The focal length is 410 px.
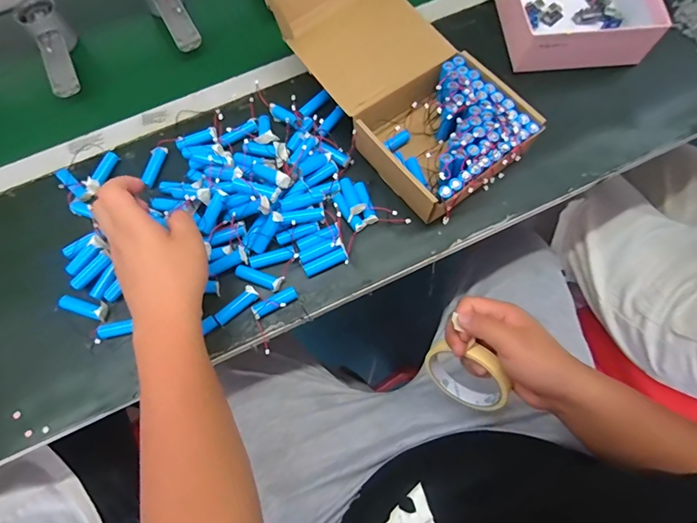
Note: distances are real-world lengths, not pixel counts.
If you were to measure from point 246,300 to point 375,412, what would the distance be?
0.243 m

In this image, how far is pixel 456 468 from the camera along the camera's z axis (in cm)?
42.6

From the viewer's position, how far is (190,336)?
0.342m

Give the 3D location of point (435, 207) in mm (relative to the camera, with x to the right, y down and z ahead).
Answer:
(89, -57, 432)

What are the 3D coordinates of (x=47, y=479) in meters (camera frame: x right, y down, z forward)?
(-0.394, 0.284, 0.510)

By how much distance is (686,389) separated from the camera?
62.4 centimetres

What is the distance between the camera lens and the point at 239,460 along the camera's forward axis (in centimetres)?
36.9

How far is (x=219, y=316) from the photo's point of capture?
1.397 ft

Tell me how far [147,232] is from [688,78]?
68.2 centimetres

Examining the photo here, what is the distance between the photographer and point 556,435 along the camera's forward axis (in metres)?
0.493

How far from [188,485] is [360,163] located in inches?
14.74

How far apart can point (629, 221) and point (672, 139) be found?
0.186 meters

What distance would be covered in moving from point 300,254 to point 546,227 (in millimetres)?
471

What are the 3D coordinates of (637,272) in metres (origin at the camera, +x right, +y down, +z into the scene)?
(0.438, 0.017, 0.649)

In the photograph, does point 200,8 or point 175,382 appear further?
point 200,8

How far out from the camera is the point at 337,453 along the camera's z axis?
20.13 inches

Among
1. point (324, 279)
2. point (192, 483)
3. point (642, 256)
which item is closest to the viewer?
point (192, 483)

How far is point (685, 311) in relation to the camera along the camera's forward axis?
0.601m

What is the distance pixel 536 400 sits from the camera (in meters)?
0.402

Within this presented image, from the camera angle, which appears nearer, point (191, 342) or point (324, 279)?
point (191, 342)

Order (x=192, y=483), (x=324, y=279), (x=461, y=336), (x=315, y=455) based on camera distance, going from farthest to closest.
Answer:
(x=315, y=455) > (x=324, y=279) > (x=461, y=336) > (x=192, y=483)

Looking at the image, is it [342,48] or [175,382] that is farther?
[342,48]

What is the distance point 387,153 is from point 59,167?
16.29 inches
